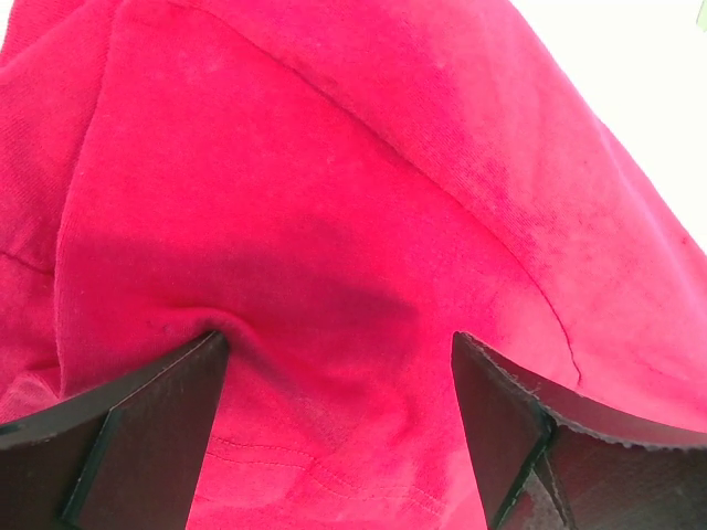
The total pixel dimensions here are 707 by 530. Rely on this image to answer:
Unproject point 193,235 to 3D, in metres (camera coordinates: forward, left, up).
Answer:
(0.132, 0.051, 0.010)

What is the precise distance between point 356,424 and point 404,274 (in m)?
0.059

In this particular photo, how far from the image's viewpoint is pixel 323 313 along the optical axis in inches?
5.83

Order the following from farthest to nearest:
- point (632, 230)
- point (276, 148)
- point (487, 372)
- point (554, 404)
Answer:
point (632, 230) → point (276, 148) → point (487, 372) → point (554, 404)

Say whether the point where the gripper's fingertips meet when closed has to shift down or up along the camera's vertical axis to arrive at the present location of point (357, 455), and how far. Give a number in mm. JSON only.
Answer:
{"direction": "down", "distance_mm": 45}

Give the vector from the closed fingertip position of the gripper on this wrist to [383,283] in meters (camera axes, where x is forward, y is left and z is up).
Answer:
(-0.001, -0.016, 0.019)

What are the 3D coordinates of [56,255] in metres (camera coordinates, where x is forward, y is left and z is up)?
(0.126, 0.090, 0.004)

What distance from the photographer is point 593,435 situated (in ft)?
0.208

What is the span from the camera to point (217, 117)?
0.126 meters

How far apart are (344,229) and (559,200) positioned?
7.5cm

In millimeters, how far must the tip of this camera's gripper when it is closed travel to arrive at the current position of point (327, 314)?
9

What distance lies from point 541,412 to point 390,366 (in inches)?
3.16

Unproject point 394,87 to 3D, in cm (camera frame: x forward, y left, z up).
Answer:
(13.1, -1.0, 5.5)

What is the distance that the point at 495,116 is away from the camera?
0.450ft

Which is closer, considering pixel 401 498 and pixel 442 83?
pixel 442 83

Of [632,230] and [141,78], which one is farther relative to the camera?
[632,230]

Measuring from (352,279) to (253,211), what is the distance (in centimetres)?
3.9

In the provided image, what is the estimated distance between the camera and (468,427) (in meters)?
0.126

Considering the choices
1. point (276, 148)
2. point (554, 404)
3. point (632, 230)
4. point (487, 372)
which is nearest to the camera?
point (554, 404)

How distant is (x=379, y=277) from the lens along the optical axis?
0.479 ft

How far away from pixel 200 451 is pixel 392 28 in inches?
5.32

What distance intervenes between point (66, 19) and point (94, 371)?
0.328 feet

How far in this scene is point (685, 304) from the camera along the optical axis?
16.7cm

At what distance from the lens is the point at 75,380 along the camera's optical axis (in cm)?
13.1

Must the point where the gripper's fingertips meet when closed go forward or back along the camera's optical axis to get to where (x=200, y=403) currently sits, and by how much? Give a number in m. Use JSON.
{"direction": "back", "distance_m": 0.025}

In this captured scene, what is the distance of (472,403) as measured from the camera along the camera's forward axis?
4.83 inches

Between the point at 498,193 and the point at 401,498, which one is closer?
the point at 498,193
